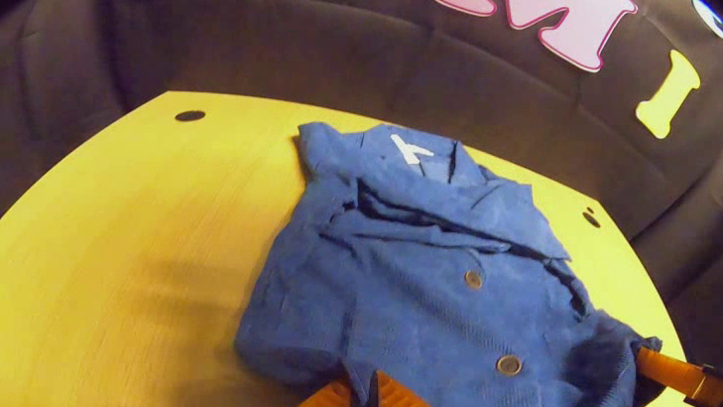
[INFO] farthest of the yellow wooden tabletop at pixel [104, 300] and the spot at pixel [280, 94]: The spot at pixel [280, 94].
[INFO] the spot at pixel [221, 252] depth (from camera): 239 mm.
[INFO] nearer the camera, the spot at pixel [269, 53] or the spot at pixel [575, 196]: The spot at pixel [269, 53].
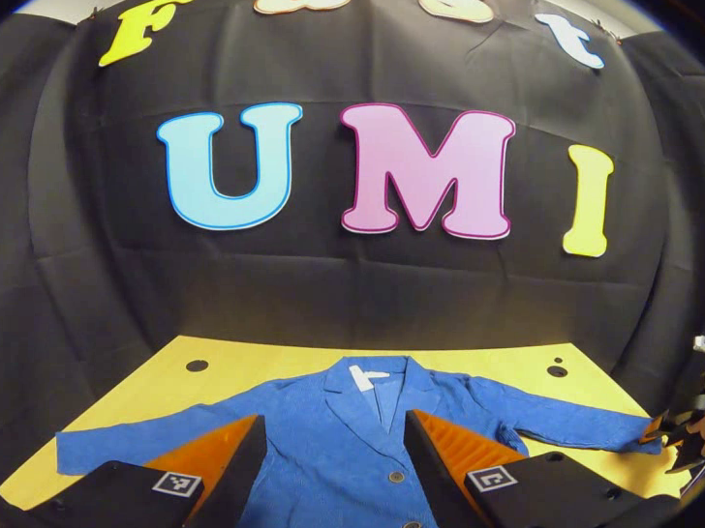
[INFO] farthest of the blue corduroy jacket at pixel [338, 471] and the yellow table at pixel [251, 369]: The yellow table.
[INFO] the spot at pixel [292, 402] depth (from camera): 505 mm.
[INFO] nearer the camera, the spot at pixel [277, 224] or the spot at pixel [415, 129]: The spot at pixel [415, 129].
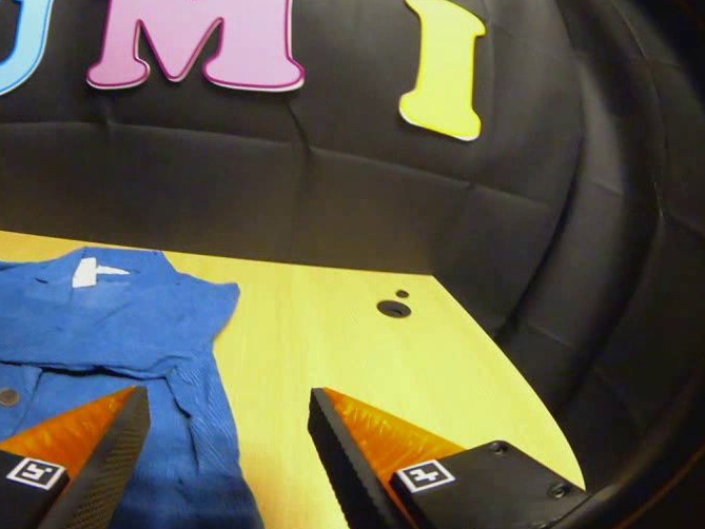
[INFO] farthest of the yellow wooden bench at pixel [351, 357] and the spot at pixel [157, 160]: The spot at pixel [157, 160].
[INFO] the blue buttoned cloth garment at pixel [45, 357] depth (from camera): 204 mm.
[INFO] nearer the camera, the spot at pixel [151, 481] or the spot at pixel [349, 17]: The spot at pixel [151, 481].
